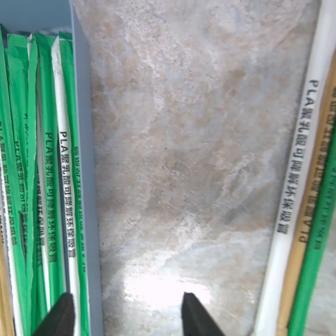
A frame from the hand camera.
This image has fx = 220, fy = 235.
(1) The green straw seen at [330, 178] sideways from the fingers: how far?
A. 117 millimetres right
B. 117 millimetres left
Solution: A
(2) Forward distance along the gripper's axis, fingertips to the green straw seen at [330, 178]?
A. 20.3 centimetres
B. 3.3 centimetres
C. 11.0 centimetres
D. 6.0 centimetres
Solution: D
